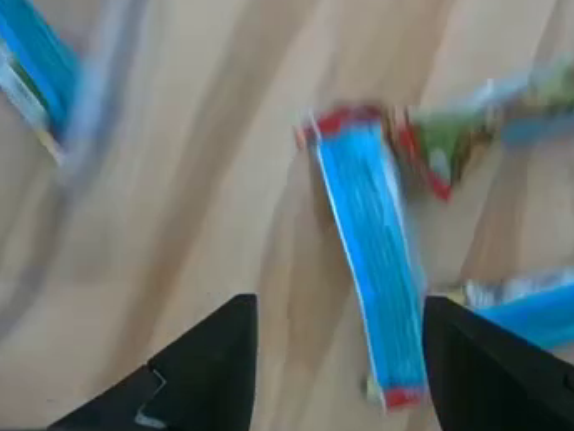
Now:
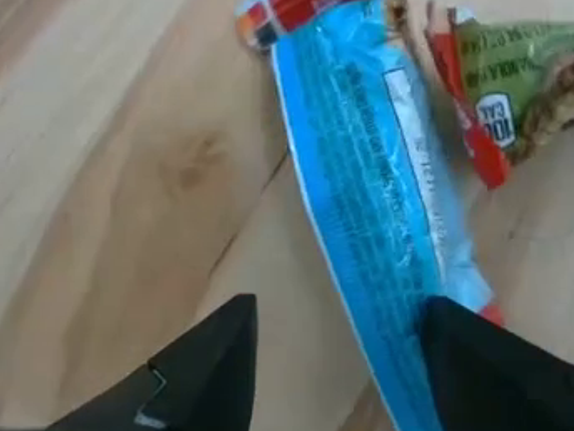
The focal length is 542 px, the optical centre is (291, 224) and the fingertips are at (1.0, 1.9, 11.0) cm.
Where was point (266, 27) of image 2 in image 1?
[312, 136]
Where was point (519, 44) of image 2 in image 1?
[446, 124]
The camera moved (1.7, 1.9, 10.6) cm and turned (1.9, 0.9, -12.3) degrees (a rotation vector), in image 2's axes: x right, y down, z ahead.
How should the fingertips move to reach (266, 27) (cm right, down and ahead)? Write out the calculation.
Match in image 1: (312, 136)
Lens distortion: small
Without the rotation = (312, 136) rotated by (-1.9, -0.9, 12.3) degrees = (320, 160)
Disparity in y = 160 − 27 = 133 px
Pixels from centre = 160 − 224 = -64 px
Depth = (focal length × move down − pixels from centre × move ahead) / disparity = (542 × 1.9 − (-64) × 10.6) / 133 = (1029.8 − (-678.4)) / 133 = 1708.2 / 133 = 12.8 cm
Right of the camera = (x − centre x) × depth / focal length = (266 − 291) × 12.8 / 542 = -0.6 cm
Down from the camera = (y − centre y) × depth / focal length = (27 − 224) × 12.8 / 542 = -4.7 cm
From the fingertips = (right, down, depth) − fingertips = (-0.6, -4.7, 12.8) − (1.0, 1.9, 11.0) = (-1.6, -6.6, 1.8) cm
Is that point where the fingertips would close? no
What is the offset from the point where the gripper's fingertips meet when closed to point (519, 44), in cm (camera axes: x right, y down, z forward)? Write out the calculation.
Match in image 1: (446, 124)
Lens distortion: small
Without the rotation = (446, 124) rotated by (-1.9, -0.9, 12.3) degrees = (452, 177)
Disparity in y = 177 − 44 = 133 px
Pixels from centre = 177 − 224 = -47 px
Depth = (focal length × move down − pixels from centre × move ahead) / disparity = (542 × 1.9 − (-47) × 10.6) / 133 = (1029.8 − (-498.2)) / 133 = 1528 / 133 = 11.5 cm
Right of the camera = (x − centre x) × depth / focal length = (519 − 291) × 11.5 / 542 = 4.8 cm
Down from the camera = (y − centre y) × depth / focal length = (44 − 224) × 11.5 / 542 = -3.8 cm
From the fingertips = (right, down, depth) − fingertips = (4.8, -3.8, 11.5) − (1.0, 1.9, 11.0) = (3.8, -5.7, 0.5) cm
Is that point where the fingertips would close? no
